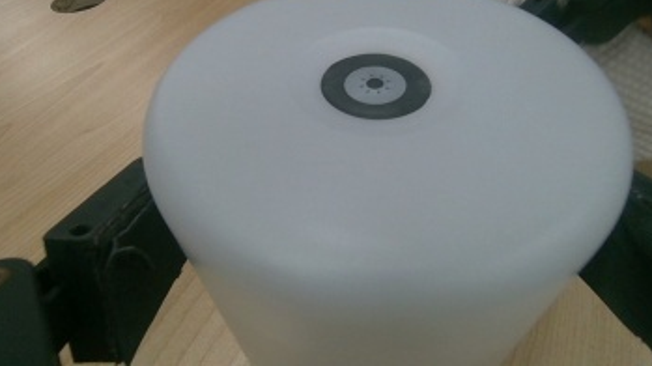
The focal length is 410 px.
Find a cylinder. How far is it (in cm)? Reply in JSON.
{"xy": [387, 170], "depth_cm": 5.4}
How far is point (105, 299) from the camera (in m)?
0.065
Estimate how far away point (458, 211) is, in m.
0.050
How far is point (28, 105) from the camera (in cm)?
26.3
